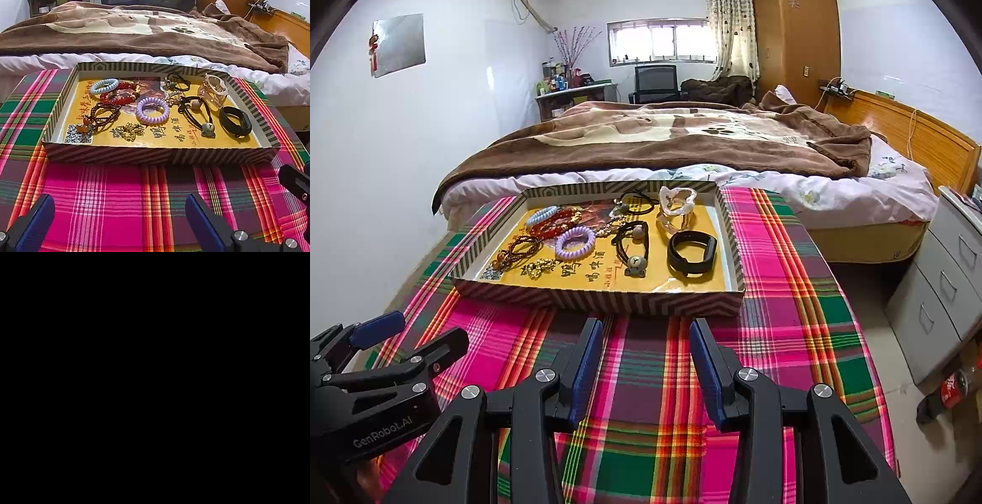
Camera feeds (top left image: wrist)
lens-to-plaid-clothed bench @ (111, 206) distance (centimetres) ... 18.5
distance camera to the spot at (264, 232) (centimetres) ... 18.0
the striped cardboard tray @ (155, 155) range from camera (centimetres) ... 21.9
